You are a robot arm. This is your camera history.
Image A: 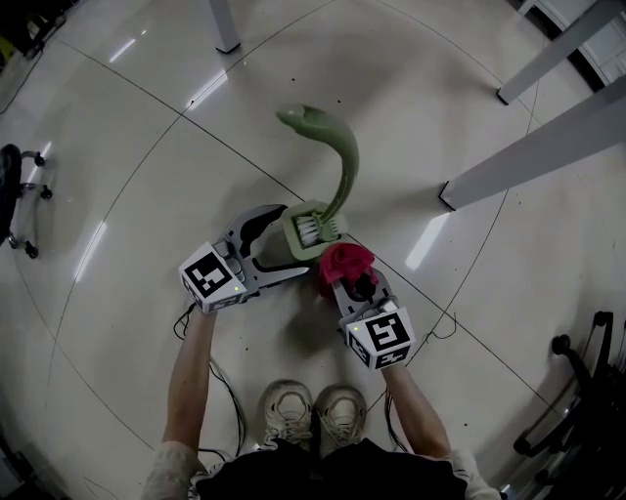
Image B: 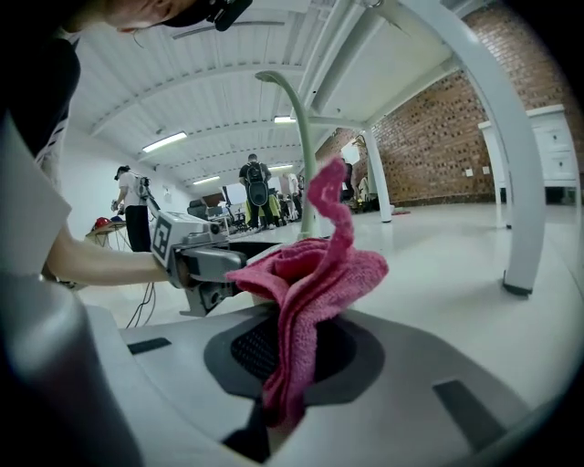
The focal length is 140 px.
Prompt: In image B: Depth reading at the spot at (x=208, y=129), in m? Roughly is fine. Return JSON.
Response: {"estimate_m": 2.7}

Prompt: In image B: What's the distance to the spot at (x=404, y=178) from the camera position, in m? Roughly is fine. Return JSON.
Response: {"estimate_m": 1.9}

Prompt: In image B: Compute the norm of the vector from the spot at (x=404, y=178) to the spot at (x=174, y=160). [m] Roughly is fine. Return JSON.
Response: {"estimate_m": 6.2}

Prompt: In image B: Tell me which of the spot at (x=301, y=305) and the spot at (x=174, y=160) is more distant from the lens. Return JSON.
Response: {"estimate": "spot at (x=174, y=160)"}

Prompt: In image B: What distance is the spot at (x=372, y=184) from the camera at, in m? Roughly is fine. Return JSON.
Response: {"estimate_m": 2.1}

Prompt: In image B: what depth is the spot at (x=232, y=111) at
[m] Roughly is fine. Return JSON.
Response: {"estimate_m": 2.4}

